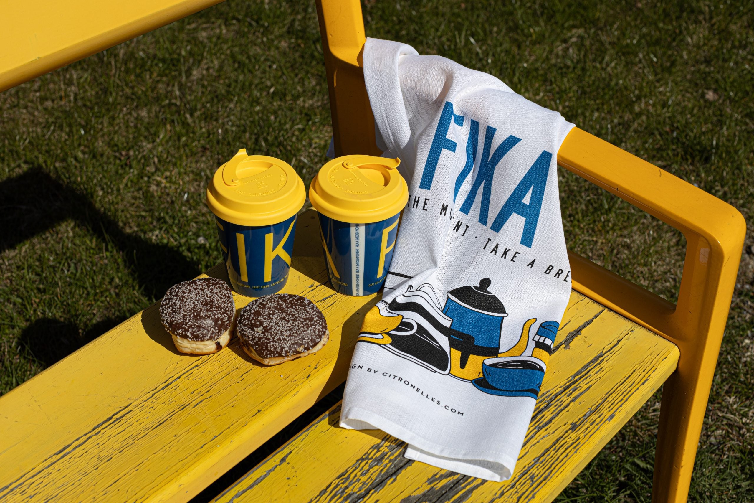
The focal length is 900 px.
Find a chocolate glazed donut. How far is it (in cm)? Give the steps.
Position in the image: (281, 328)
Opposite edges: (237, 331), (326, 326)
Size in pixels = √((326 − 237)² + (331 − 326)²) = 89 px
Physical size ≈ 8.1 cm
Depth = focal length × physical size / size in pixels = 900 × 8.1 / 89 = 81.9 cm
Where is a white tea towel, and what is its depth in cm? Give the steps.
Position in the image: (461, 265)
Opposite edges: (458, 470), (464, 69)
Size in pixels = √((464 − 458)² + (470 − 69)²) = 401 px
Physical size ≈ 37.9 cm
Depth = focal length × physical size / size in pixels = 900 × 37.9 / 401 = 85.1 cm
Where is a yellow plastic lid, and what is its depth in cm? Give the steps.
Position in the image: (359, 189)
Opposite edges: (309, 191), (408, 187)
Size in pixels = √((408 − 309)² + (191 − 187)²) = 99 px
Physical size ≈ 9.0 cm
Depth = focal length × physical size / size in pixels = 900 × 9.0 / 99 = 81.8 cm
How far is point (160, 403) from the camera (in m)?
0.791
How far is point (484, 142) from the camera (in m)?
0.867
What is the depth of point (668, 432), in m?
0.886
